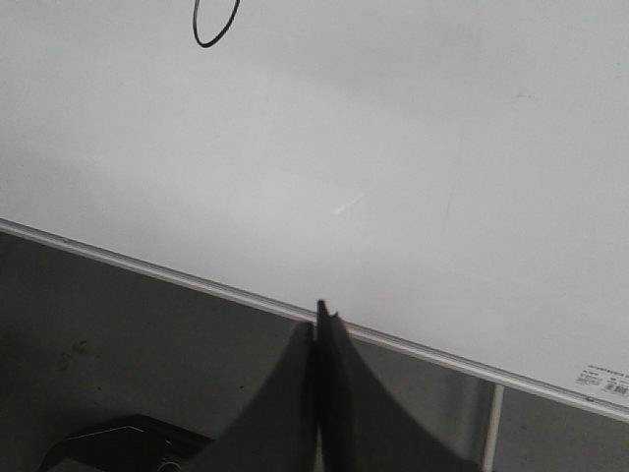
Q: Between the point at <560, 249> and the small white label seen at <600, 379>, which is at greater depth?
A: small white label seen at <600, 379>
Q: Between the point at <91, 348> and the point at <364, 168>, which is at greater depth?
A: point at <91, 348>
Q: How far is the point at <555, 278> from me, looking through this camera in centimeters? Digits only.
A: 37.4
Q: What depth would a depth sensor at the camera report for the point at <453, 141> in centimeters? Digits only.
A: 33.6
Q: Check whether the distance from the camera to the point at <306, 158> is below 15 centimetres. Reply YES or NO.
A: NO
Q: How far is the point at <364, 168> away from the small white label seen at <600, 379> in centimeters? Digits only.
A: 27.7
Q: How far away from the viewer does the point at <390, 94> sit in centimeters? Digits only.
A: 33.0
